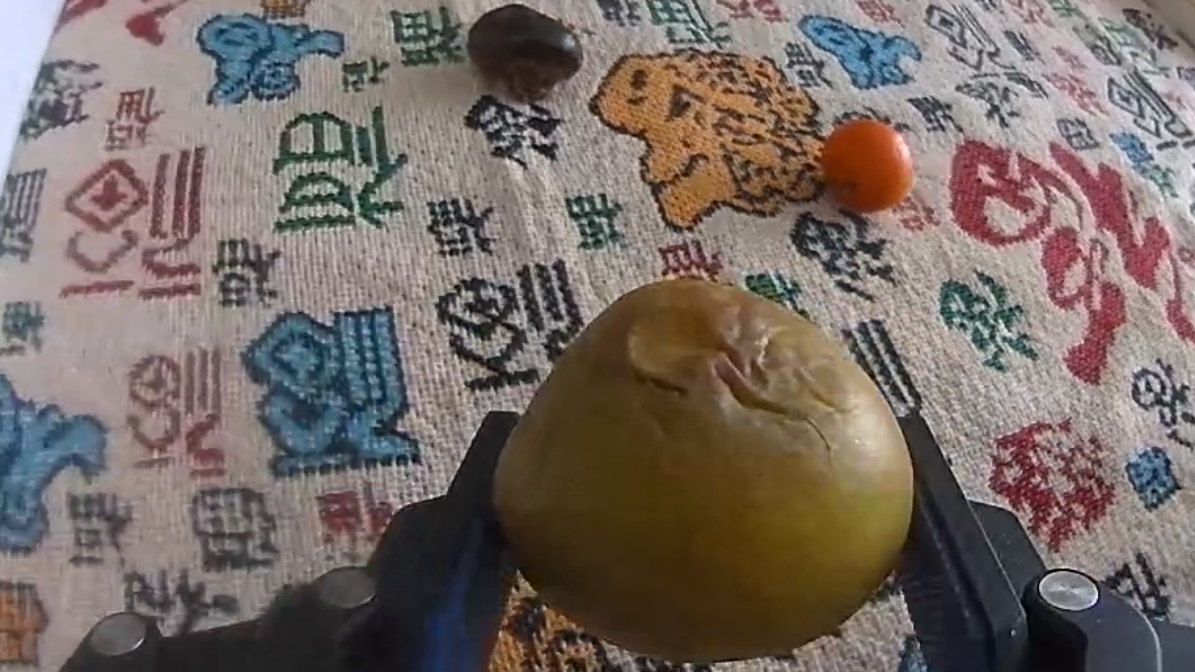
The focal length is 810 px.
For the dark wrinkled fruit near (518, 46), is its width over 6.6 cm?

No.

